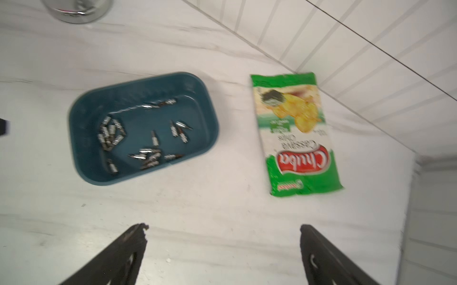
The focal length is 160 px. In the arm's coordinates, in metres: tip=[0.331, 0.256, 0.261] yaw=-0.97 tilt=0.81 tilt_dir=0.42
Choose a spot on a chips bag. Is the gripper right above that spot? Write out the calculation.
Chips bag: at (292, 126)
Where the gripper would land: (201, 210)
Error right in the image ~ 0.210 m
Error up in the image ~ 0.180 m
Image right, in the arm's axes = (cos(yaw), sin(yaw)) = (cos(-0.97), sin(-0.97)) = (0.565, -0.825)
Image up, in the arm's axes = (-sin(yaw), cos(yaw)) = (0.825, 0.565)
Move = error right * image right + error up * image up = 0.210 * (0.565, -0.825) + 0.180 * (0.825, 0.565) = (0.267, -0.072) m
New position = tip + move = (0.331, 0.256) + (0.267, -0.072) = (0.598, 0.184) m
Distance to move = sqrt(0.267**2 + (-0.072)**2) = 0.277 m
Lined up (within 0.02 m)? 0.277 >= 0.02, so no
